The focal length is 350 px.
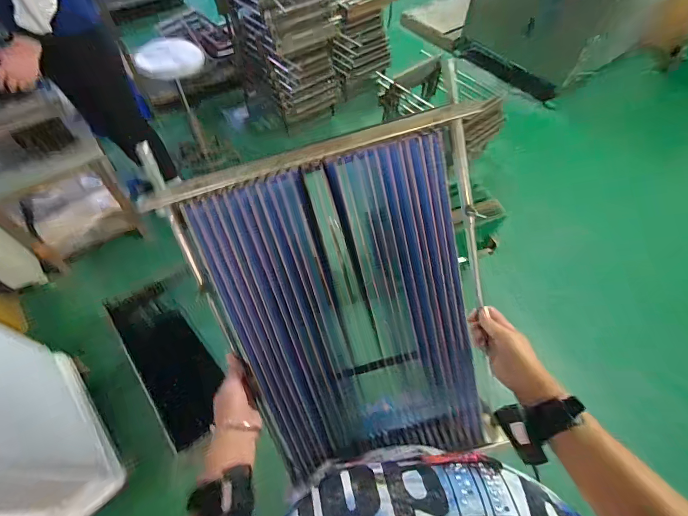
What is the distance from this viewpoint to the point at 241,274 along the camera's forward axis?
1.466ft

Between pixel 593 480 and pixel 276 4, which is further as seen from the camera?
pixel 276 4

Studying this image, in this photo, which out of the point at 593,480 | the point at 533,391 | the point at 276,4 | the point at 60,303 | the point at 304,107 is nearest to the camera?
the point at 593,480

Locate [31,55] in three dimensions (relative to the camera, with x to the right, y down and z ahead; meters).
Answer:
(-0.962, -0.624, 1.074)

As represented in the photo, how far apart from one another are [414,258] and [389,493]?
10.65 inches

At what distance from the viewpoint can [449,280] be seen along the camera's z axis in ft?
1.552

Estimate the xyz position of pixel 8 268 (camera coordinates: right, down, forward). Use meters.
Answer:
(-1.311, 0.041, 1.363)

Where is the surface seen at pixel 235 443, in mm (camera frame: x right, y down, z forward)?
(-136, 233, 438)

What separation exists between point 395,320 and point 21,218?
1.669 meters

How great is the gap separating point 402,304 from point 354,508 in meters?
0.271

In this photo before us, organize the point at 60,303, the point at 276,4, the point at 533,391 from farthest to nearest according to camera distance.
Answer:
the point at 276,4 > the point at 60,303 > the point at 533,391

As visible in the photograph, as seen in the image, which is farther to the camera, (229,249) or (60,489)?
(60,489)

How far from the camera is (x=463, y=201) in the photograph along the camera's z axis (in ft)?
1.568

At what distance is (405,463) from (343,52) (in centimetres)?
222.0

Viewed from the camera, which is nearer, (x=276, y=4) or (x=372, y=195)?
(x=372, y=195)

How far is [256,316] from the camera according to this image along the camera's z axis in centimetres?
46.8

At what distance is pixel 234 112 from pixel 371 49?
1.020m

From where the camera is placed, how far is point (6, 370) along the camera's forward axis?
1.026m

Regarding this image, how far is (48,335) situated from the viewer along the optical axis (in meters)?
1.367

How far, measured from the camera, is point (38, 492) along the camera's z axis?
98.8 cm

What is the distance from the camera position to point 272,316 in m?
0.470

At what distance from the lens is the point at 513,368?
0.486m

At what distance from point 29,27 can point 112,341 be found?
3.625 feet
